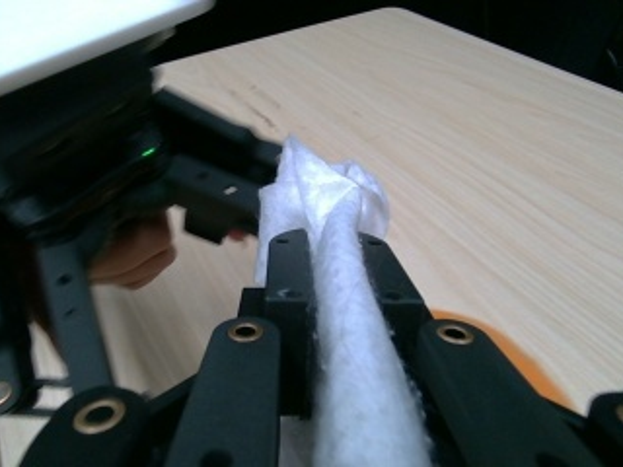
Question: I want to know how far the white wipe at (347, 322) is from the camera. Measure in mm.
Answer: 78mm.

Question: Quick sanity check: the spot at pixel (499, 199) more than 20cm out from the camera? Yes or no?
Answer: Yes.

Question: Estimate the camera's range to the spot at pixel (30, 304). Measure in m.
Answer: 0.126m.

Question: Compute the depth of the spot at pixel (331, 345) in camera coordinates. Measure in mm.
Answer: 76mm.

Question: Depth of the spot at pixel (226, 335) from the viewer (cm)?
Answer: 6.8cm.

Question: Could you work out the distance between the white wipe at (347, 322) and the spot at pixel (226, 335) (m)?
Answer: 0.023m.

